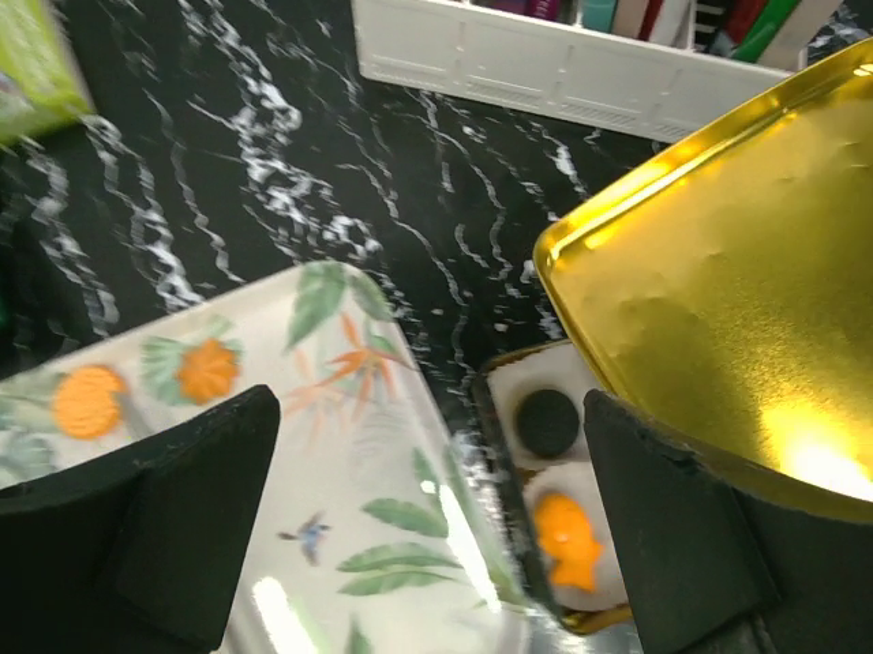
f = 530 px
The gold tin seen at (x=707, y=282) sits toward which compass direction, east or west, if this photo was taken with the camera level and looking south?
west
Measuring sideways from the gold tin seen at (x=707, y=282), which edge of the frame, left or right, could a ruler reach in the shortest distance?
right
